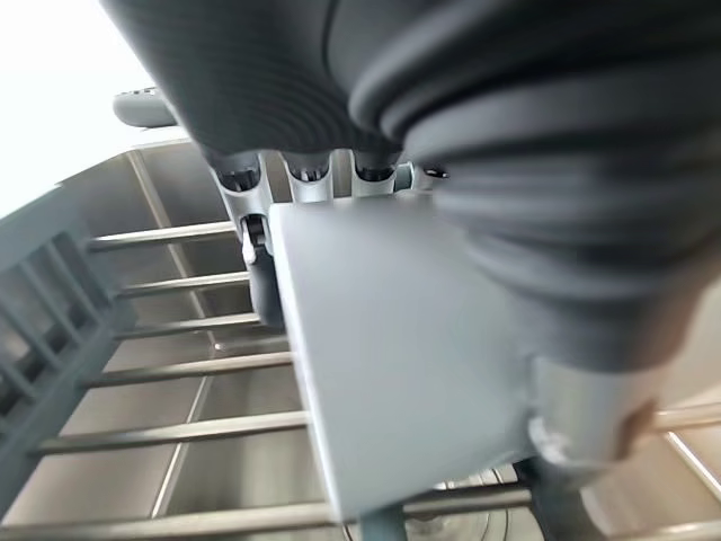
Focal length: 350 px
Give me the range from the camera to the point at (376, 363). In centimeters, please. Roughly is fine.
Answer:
8 cm.
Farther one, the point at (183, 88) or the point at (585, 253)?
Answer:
The point at (183, 88).
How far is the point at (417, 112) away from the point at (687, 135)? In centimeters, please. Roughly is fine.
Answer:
4 cm.
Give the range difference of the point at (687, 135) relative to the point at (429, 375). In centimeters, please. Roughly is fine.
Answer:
-4 cm.
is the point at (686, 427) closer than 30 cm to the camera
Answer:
Yes.
